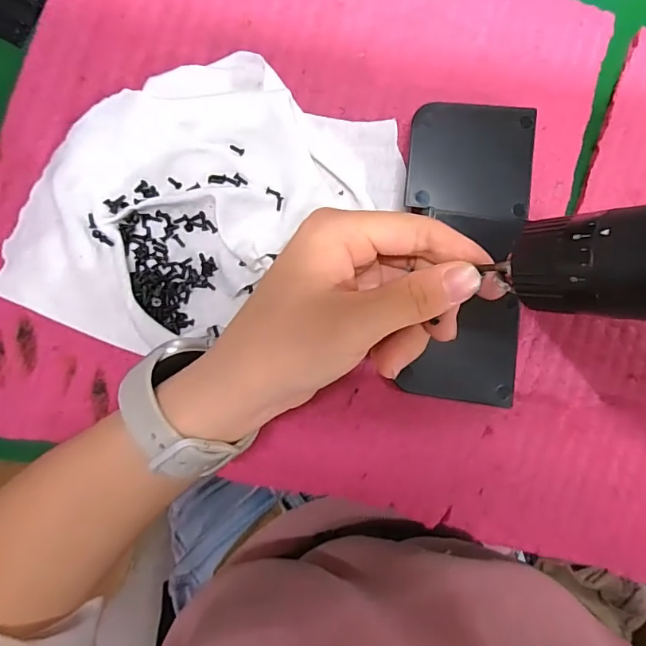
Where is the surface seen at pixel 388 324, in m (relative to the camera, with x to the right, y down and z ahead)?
(0.027, -0.001, 0.186)

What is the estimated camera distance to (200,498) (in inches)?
19.63

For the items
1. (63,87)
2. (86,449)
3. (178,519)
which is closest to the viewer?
(86,449)

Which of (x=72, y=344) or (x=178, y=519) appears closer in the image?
(x=72, y=344)

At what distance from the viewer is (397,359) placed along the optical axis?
0.198 m

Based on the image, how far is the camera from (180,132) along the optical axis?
256 millimetres

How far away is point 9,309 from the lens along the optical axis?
27.4 cm

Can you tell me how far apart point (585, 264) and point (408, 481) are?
0.184 meters

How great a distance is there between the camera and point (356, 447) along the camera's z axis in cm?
27.6

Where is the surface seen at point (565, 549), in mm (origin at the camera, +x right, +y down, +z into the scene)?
(143, 130, 275)

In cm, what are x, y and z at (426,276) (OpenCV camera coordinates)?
(4.3, -2.0, 18.6)

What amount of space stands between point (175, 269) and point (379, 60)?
16.7 cm

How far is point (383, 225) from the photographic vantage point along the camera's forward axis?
188 mm

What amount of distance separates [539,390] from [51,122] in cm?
30.9

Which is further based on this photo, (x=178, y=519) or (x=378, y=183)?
(x=178, y=519)

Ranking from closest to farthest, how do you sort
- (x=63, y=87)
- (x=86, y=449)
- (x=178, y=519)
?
(x=86, y=449), (x=63, y=87), (x=178, y=519)

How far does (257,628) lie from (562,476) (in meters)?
0.185

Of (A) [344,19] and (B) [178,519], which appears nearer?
(A) [344,19]

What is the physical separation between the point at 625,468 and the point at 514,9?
0.931 feet

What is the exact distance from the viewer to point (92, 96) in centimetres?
26.1

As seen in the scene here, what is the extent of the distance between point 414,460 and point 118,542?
0.503 feet

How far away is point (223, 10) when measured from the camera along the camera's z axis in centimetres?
25.7

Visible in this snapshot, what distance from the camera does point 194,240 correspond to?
0.268 m
